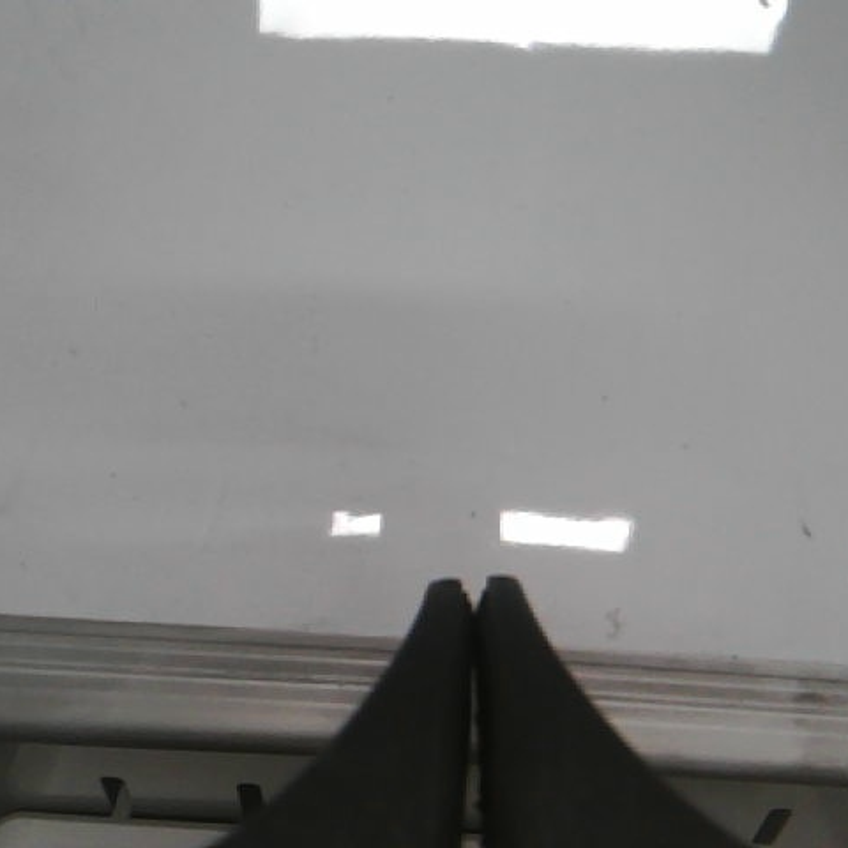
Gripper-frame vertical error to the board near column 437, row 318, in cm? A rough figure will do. Up: 3 cm.
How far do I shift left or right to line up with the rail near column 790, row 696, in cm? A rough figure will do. Right: 6 cm.
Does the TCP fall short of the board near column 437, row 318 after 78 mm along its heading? No.
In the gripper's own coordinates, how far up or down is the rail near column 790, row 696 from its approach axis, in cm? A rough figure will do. Down: 4 cm.
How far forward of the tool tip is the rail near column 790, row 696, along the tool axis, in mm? 34 mm.
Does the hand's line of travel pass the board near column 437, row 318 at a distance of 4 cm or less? Yes.
